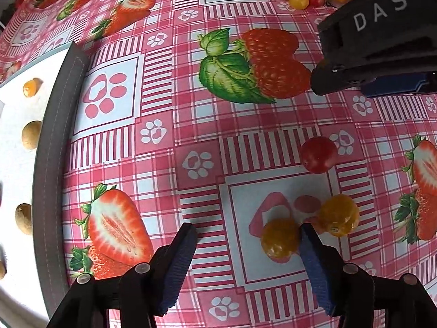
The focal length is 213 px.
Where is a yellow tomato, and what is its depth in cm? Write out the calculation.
Position in the image: (279, 238)
Edge pixels: (260, 239), (298, 237)
Span in pixels = √((298 − 260)² + (239 − 237)²) = 38 px
Physical span ≈ 2.1 cm
Distance from the camera = focal length × physical span / span in pixels = 213 × 2.1 / 38 = 11.8 cm
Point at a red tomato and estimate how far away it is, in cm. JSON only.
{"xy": [317, 154], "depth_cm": 11.8}
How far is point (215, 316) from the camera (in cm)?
11.3
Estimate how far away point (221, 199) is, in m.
0.128
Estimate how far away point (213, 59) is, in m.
0.147
